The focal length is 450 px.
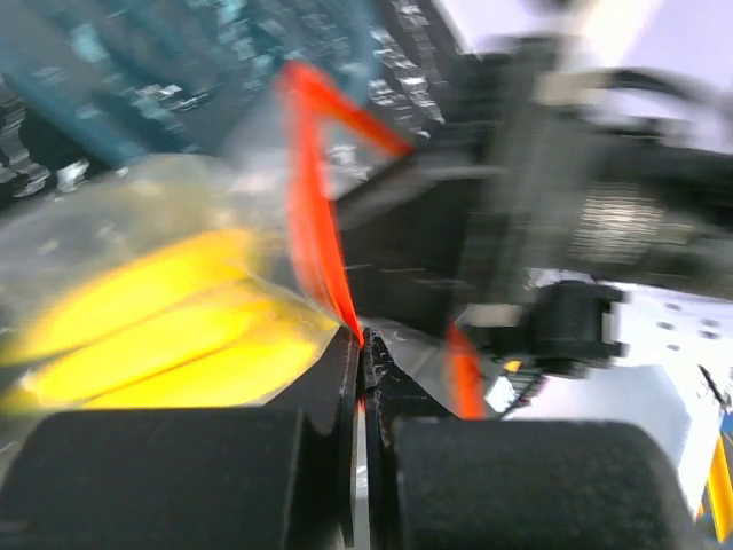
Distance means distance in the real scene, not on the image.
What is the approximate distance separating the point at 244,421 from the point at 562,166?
0.422ft

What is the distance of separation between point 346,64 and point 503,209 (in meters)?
0.38

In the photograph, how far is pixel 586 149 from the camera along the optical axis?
0.14 m

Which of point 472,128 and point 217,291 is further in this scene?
point 217,291

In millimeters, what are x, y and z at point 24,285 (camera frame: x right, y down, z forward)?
(-228, 4, 293)

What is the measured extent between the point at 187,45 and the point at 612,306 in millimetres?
426

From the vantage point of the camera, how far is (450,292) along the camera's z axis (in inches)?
6.10

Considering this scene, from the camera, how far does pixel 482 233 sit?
0.14m

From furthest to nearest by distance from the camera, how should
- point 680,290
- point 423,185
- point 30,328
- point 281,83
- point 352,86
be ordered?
point 352,86
point 281,83
point 30,328
point 680,290
point 423,185

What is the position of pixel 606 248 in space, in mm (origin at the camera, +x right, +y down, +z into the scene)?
(85, -11, 158)

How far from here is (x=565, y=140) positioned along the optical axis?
5.17 inches

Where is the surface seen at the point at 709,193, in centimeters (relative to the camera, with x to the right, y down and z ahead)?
(11.9, -3.0, 15.3)

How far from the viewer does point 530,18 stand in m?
0.55

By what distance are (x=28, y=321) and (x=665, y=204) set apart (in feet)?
1.16

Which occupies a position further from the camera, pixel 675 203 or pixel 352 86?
pixel 352 86

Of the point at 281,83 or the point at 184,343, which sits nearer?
the point at 184,343

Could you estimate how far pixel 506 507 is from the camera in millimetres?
34

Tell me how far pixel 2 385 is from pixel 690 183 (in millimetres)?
371

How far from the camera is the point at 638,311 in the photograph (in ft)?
1.25

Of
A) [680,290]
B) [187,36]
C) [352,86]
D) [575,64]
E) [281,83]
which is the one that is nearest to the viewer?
[575,64]

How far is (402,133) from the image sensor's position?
1.593 ft

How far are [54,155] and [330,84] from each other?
24.9cm

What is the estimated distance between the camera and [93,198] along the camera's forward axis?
1.044 ft
